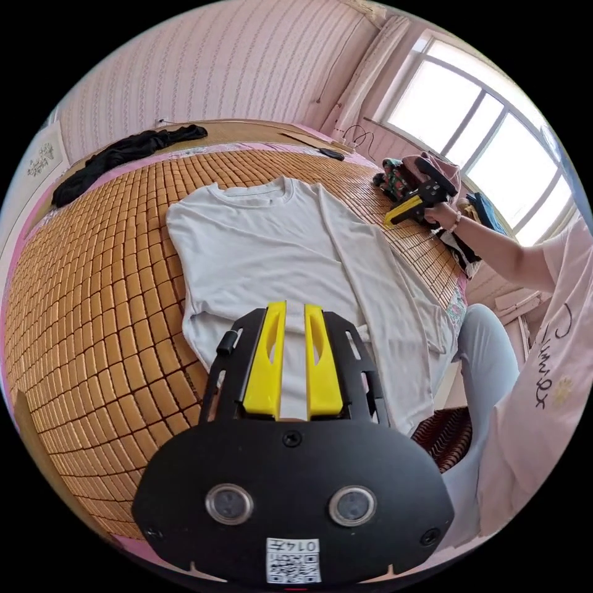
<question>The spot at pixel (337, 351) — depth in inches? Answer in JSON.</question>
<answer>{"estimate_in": 3.3}</answer>
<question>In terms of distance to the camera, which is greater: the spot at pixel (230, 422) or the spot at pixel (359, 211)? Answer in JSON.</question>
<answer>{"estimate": "spot at pixel (359, 211)"}</answer>
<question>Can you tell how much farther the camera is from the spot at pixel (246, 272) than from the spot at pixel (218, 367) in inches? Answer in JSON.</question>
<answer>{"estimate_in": 7.4}</answer>
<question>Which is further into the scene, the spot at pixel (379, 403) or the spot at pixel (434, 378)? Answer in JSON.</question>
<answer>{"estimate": "spot at pixel (434, 378)"}</answer>
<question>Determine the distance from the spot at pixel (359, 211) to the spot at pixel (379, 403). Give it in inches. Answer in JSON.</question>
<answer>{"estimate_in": 23.0}</answer>
